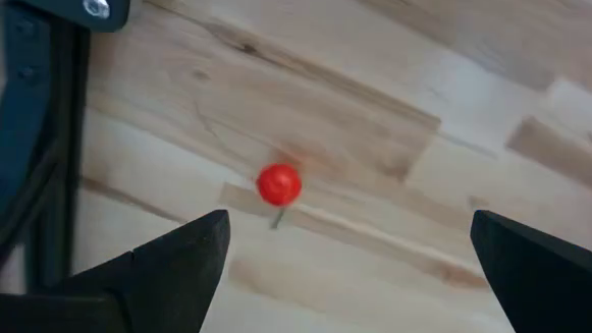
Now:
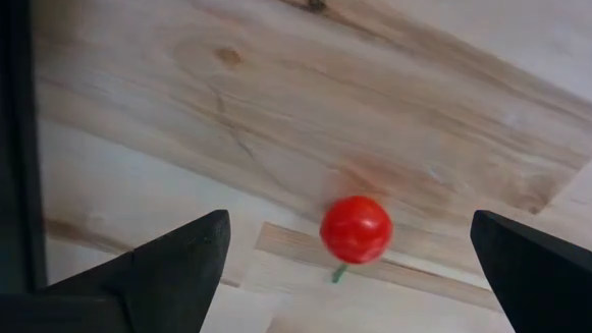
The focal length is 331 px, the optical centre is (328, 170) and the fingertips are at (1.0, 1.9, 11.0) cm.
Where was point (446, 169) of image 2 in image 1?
[338, 149]
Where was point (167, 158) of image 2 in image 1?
[164, 137]
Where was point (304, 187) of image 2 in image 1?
[248, 158]
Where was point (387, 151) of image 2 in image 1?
[299, 135]
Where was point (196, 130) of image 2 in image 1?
[182, 120]
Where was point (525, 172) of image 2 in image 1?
[388, 152]
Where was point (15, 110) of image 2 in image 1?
[74, 103]
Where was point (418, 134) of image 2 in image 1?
[317, 125]
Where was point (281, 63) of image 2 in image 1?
[232, 81]
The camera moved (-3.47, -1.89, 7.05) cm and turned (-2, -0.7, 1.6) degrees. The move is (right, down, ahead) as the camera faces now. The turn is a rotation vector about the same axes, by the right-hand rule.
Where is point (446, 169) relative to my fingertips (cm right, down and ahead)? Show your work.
Match in image 1: (338, 149)
Lens distortion: small
Without the rotation = (338, 149) rotated by (2, 0.7, -1.6) degrees = (341, 137)
Parallax in x = 341 − 446 = -105 px
Pixels from centre = 341 − 328 = 13 px
Depth = (focal length × move right − pixels from centre × move ahead) ÷ parallax = (331 × (-3.47) − 13 × 7.05) ÷ (-105) = (-1148.57 − 91.65) ÷ (-105) = -1240.22 ÷ (-105) = 11.8 cm
Right of the camera = (x − centre x) × depth ÷ focal length = (446 − 328) × 11.8 ÷ 331 = 4.2 cm
Down from the camera = (y − centre y) × depth ÷ focal length = (169 − 170) × 11.8 ÷ 331 = 0.0 cm
From the fingertips = (right, down, depth) − fingertips = (4.2, 0.0, 11.8) − (1.0, 1.9, 11.0) = (3.2, -1.9, 0.8) cm
If I closed now, would that point be between the fingertips? maybe
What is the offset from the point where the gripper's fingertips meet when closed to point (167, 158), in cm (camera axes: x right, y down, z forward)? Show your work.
Match in image 1: (164, 137)
Lens distortion: small
Without the rotation = (164, 137) rotated by (2, 0.7, -1.6) degrees = (167, 130)
Parallax in y = 130 − 158 = -28 px
Pixels from centre = 130 − 170 = -40 px
Depth = (focal length × move down − pixels from centre × move ahead) ÷ parallax = (331 × (-1.89) − (-40) × 7.05) ÷ (-28) = (-625.59 − (-282)) ÷ (-28) = -343.59 ÷ (-28) = 12.3 cm
Right of the camera = (x − centre x) × depth ÷ focal length = (167 − 328) × 12.3 ÷ 331 = -6.0 cm
Down from the camera = (y − centre y) × depth ÷ focal length = (158 − 170) × 12.3 ÷ 331 = -0.4 cm
From the fingertips = (right, down, depth) − fingertips = (-6.0, -0.4, 12.3) − (1.0, 1.9, 11.0) = (-7.0, -2.3, 1.3) cm
If I closed now, would that point be between the fingertips? no
